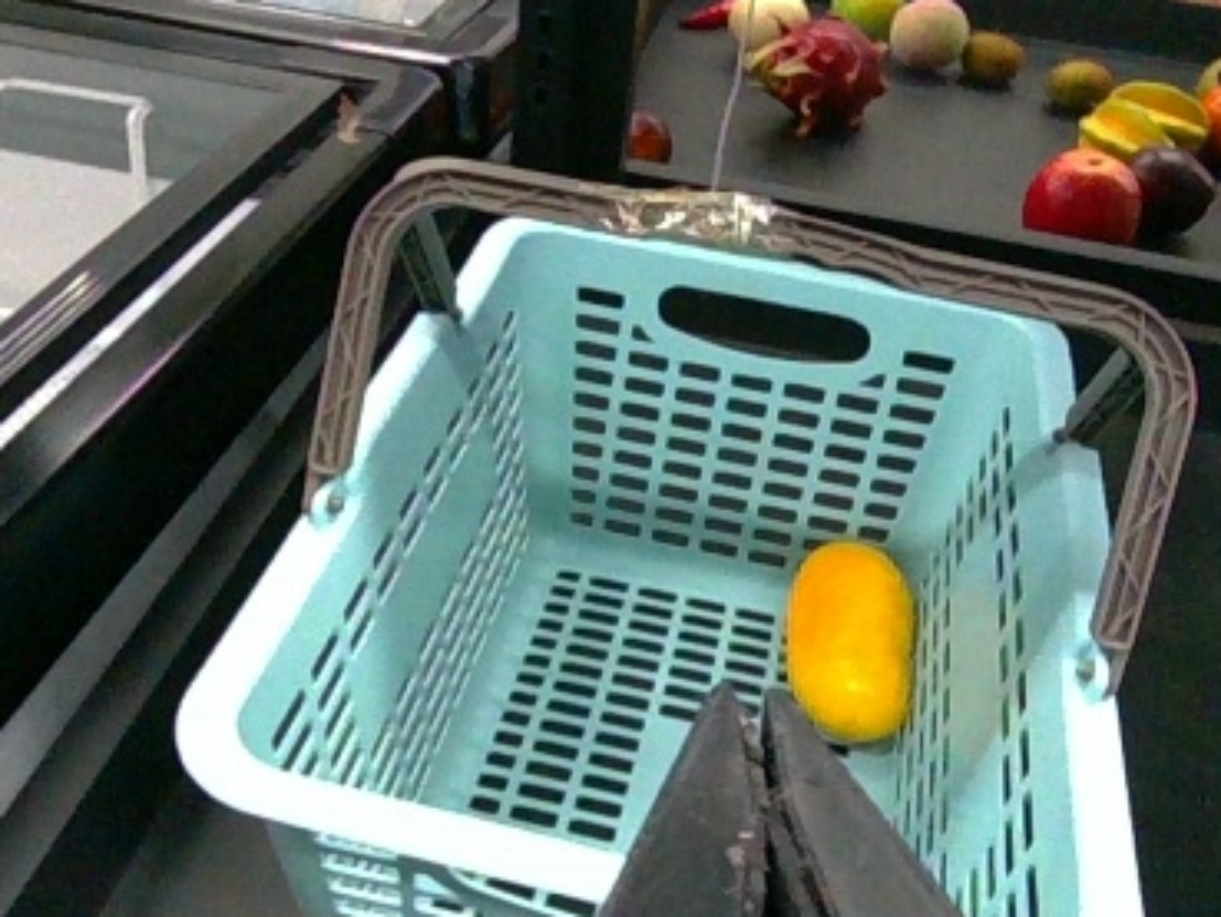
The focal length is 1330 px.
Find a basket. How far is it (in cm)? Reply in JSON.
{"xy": [544, 759], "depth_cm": 63.4}
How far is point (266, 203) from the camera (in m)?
0.742
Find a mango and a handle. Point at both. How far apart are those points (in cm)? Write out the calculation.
Mango: pixel (845, 637), depth: about 64.7 cm
Handle: pixel (1146, 465), depth: about 42.2 cm
Difference across the image: about 10.0 cm
Depth difference = 64.7 - 42.2 = 22.5 cm
Total distance = sqrt(difference across the image^2 + depth difference^2) = sqrt(10.0^2 + 22.5^2) = 24.6 cm
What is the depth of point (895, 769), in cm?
63.3
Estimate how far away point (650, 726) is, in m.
0.656
